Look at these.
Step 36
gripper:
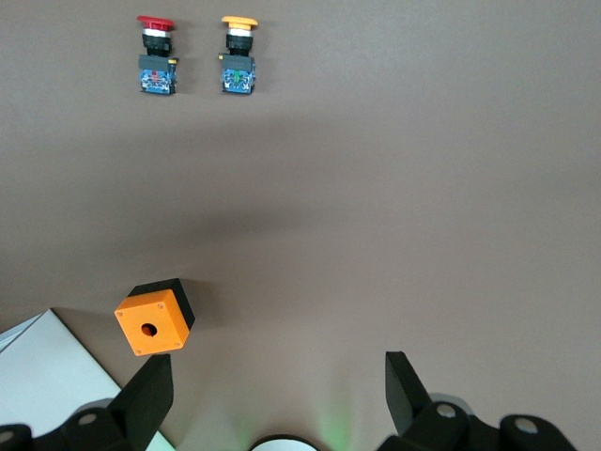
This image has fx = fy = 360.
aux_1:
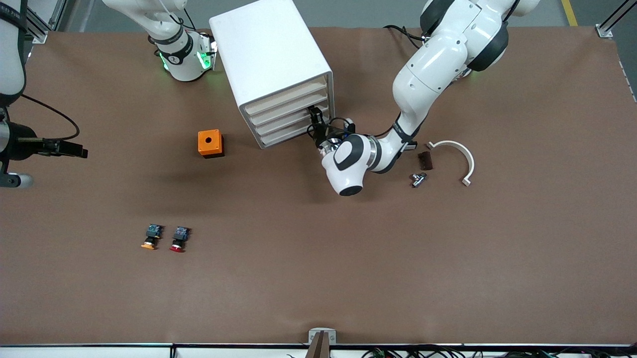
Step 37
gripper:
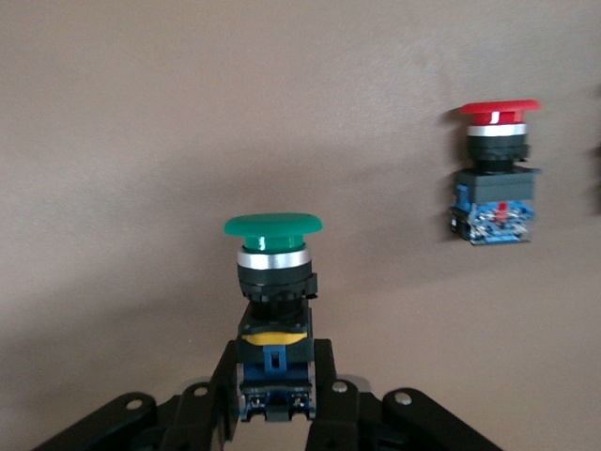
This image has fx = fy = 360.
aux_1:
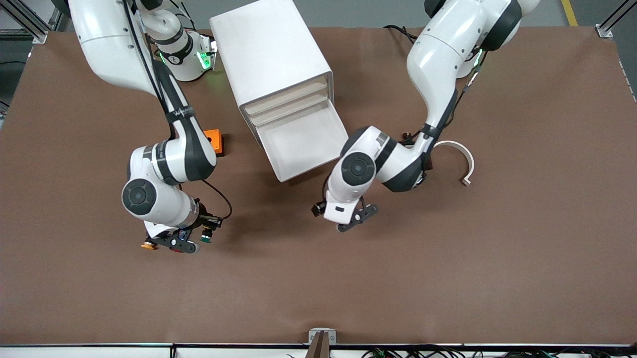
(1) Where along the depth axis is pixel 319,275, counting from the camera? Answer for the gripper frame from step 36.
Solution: 53.2 centimeters
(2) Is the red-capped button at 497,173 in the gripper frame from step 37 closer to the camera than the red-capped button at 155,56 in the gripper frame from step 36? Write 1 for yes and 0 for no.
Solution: 1
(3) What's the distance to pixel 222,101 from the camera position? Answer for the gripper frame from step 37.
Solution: 21.9 centimeters
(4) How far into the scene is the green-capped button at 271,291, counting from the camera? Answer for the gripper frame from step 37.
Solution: 13.1 centimeters
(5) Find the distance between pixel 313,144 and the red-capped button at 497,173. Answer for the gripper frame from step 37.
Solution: 10.6 centimeters
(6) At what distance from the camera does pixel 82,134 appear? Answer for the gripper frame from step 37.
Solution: 22.6 centimeters
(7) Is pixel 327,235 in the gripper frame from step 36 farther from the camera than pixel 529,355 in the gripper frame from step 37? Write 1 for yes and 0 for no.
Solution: 1
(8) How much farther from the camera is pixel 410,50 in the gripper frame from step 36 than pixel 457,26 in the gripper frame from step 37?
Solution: 21.4 centimeters
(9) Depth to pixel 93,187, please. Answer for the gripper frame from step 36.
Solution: 48.3 centimeters
